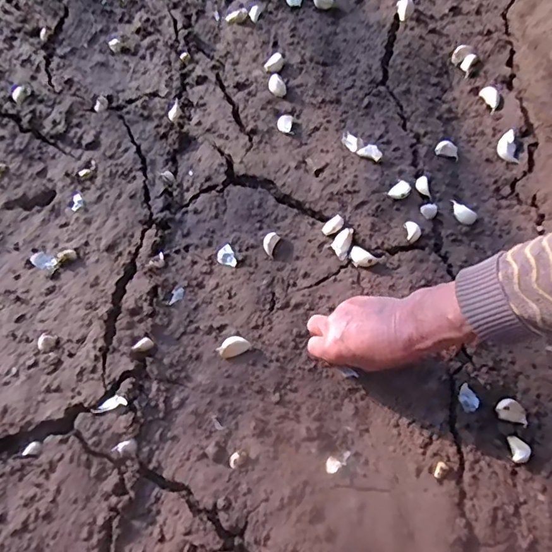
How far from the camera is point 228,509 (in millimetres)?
462

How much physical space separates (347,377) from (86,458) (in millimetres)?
281

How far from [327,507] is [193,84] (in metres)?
0.601

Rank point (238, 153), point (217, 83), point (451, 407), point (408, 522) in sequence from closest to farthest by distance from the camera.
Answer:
1. point (408, 522)
2. point (451, 407)
3. point (238, 153)
4. point (217, 83)

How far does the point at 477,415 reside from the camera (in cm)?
51.1

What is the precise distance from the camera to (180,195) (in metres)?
0.640

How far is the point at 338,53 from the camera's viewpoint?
787mm

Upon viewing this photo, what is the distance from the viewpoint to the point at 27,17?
0.771m

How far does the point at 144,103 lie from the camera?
0.713 m

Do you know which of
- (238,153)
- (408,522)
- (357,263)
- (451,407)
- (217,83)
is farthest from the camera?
(217,83)

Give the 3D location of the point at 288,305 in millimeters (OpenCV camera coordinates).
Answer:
(14, 34, 565)

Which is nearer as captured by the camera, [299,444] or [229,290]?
[299,444]

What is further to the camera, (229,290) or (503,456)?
(229,290)

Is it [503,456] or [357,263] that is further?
[357,263]

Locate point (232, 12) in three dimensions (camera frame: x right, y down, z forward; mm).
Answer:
(-74, -443, 823)

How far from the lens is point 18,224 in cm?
63.1

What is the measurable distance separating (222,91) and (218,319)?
36.3 cm

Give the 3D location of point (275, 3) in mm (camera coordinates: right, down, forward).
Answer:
(-2, -466, 835)

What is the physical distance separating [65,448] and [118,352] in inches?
4.21

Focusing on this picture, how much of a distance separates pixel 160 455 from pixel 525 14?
2.599 ft

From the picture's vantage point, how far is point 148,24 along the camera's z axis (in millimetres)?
801

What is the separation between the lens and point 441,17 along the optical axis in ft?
2.562

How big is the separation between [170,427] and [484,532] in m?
0.316
